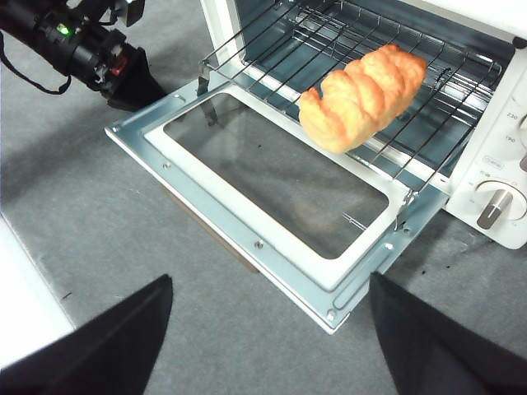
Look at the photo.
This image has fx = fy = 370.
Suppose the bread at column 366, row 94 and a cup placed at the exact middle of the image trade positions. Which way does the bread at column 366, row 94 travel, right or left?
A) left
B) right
A)
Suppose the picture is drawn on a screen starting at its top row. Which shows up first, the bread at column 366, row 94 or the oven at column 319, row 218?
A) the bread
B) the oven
A)
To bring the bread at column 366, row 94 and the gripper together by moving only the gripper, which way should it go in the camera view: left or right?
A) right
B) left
A)
